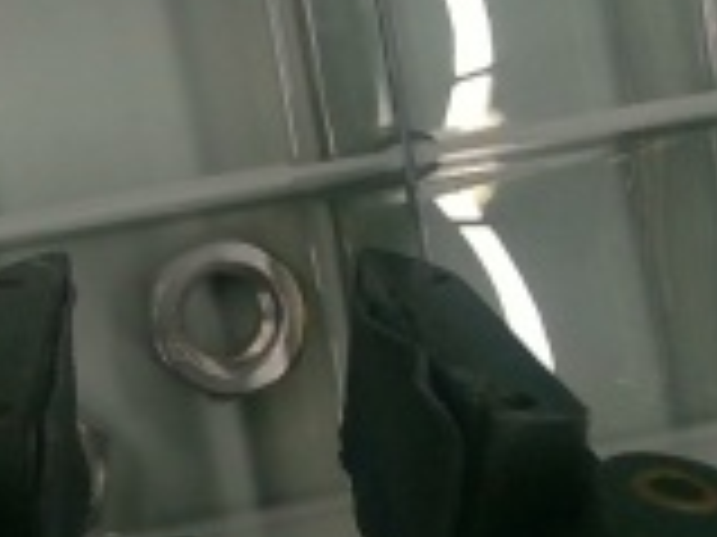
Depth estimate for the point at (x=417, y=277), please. I'd estimate 3.7 inches.
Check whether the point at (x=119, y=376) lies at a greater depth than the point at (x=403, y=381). Yes
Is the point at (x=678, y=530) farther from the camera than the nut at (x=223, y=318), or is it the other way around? It's the nut at (x=223, y=318).
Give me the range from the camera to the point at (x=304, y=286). 5.8 inches.
